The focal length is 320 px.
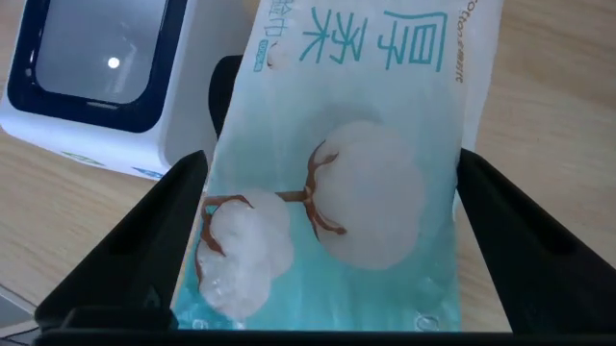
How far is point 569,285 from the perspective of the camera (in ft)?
0.226

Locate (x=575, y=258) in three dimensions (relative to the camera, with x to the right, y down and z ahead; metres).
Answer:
(0.062, 0.020, 0.074)

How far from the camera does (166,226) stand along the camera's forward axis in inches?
3.41

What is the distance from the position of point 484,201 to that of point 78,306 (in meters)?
0.110

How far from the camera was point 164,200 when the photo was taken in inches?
3.63

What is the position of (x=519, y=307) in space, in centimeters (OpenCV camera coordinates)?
(5.7, 3.6, 8.4)

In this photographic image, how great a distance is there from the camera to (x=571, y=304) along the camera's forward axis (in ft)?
0.222

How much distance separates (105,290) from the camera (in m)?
0.067

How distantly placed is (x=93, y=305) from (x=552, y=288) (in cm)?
10.0

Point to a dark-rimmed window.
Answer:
[87, 66]

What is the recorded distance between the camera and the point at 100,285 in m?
0.068

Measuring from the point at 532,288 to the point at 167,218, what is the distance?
0.319 ft

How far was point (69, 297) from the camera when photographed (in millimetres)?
65

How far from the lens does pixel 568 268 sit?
0.072m
